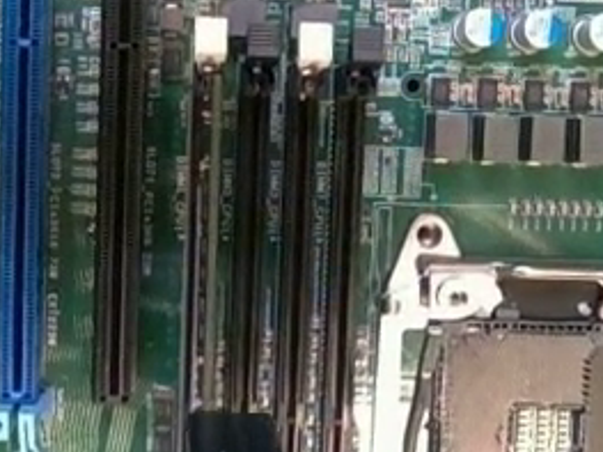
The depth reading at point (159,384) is 0.20 m.
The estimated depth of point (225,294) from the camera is 0.20 m.
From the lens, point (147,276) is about 0.20 m away.
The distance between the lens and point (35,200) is 0.18 m.
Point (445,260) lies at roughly 0.21 m from the camera.
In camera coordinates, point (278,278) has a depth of 0.20 m.
